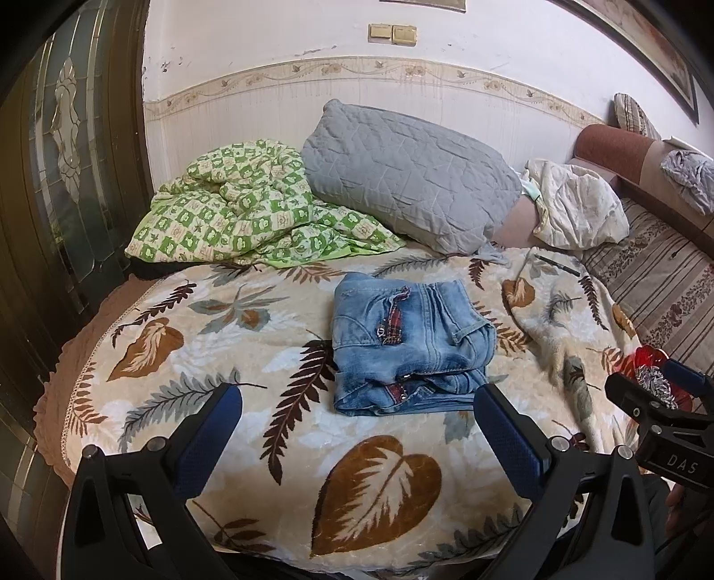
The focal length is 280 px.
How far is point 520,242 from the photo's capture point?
72.0 cm

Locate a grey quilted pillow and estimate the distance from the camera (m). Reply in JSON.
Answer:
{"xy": [410, 174], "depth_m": 0.599}

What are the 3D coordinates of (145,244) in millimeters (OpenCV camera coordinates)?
(-492, -144, 492)

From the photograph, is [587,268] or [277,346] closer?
[277,346]

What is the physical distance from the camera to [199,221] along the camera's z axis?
1.779 ft

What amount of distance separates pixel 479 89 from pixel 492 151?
0.385 m

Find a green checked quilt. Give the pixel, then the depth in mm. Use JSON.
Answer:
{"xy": [232, 209], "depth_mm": 589}

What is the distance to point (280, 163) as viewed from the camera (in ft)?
2.083

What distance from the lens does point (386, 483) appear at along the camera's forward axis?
9.19 inches

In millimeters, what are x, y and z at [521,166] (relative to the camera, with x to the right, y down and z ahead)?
(670, -564, 851)

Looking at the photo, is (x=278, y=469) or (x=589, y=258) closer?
(x=278, y=469)

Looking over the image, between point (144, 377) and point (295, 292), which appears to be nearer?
point (144, 377)

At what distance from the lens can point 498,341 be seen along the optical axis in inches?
15.92

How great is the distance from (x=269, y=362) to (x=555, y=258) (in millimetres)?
820

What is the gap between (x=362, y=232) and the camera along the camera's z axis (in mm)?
639

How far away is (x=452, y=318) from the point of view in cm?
34.2

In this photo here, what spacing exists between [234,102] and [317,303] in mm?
928

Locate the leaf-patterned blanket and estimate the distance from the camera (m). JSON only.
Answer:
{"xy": [254, 416], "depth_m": 0.287}

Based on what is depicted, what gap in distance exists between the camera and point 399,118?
24.99 inches

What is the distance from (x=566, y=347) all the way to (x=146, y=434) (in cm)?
59.6
